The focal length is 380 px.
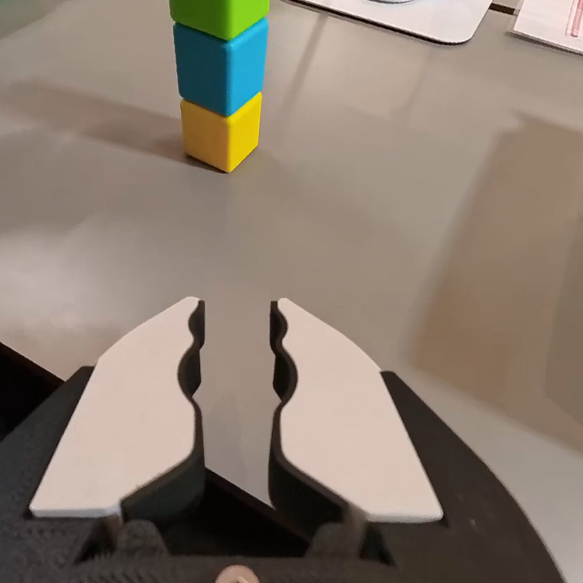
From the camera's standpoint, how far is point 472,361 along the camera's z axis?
8.83 inches

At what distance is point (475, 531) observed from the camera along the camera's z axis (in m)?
0.063

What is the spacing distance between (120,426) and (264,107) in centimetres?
32.2

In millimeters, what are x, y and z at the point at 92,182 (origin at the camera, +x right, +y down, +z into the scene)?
(-141, -75, 260)

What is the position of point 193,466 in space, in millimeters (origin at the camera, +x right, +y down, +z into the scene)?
(-19, 33, 68)

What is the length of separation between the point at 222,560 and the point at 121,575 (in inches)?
0.54

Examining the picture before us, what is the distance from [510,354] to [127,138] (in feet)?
0.976

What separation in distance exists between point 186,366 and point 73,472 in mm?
36

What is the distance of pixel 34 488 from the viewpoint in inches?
2.29

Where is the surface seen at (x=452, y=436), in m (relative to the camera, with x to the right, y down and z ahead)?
(0.032, 0.030, 0.081)

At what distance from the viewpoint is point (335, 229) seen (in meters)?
0.268

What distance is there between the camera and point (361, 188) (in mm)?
296

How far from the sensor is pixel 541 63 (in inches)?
17.33

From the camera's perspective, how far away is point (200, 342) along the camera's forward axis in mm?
124

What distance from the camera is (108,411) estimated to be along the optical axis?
0.248 feet

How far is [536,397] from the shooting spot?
21.7cm

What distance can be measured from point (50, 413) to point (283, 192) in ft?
0.764

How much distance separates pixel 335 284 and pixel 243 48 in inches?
5.65
